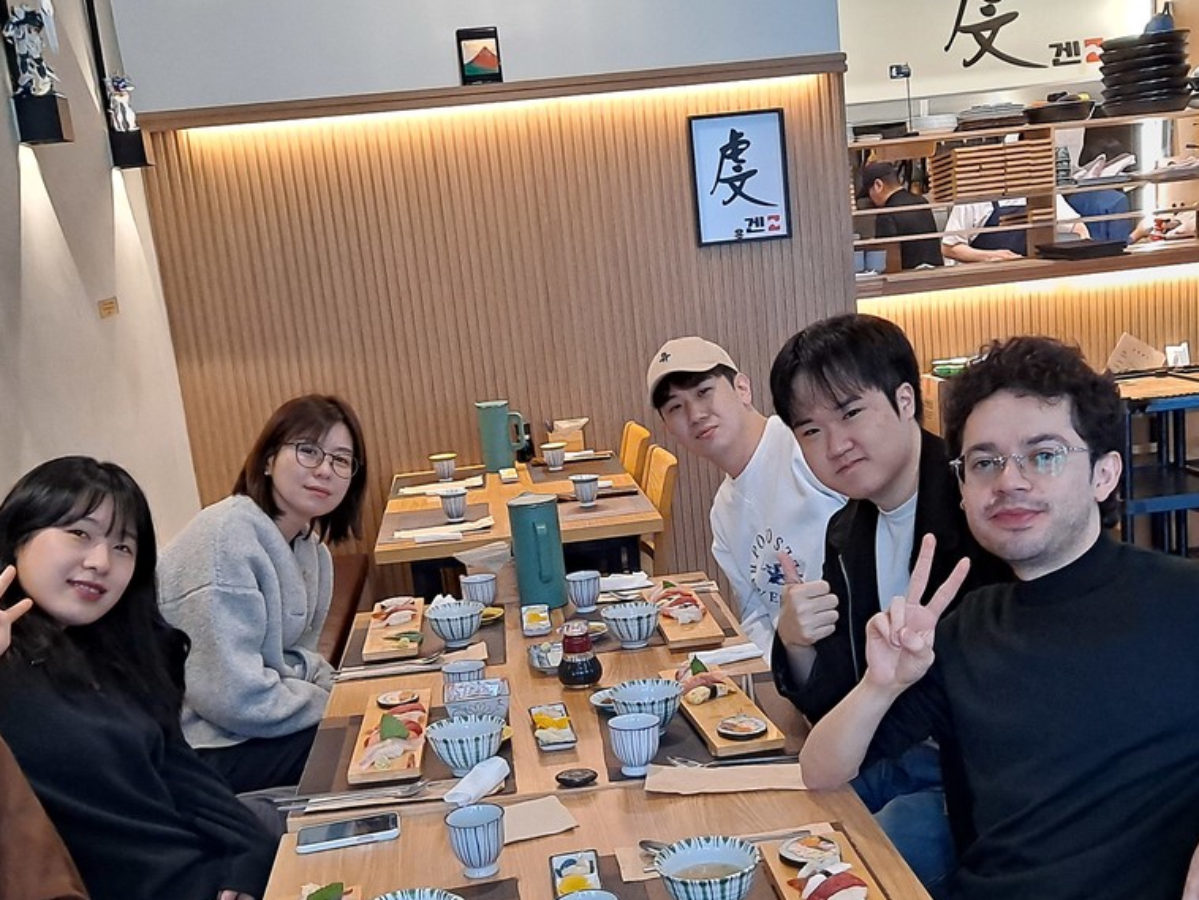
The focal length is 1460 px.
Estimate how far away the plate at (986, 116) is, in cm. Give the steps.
Edge pixels: (956, 117), (1026, 114)
Actual size ≈ 30.6 cm
Size in pixels = √((1026 − 956)² + (117 − 114)²) = 70 px
Depth = focal length × actual size ÷ size in pixels = 1460 × 30.6 ÷ 70 = 638.2 cm
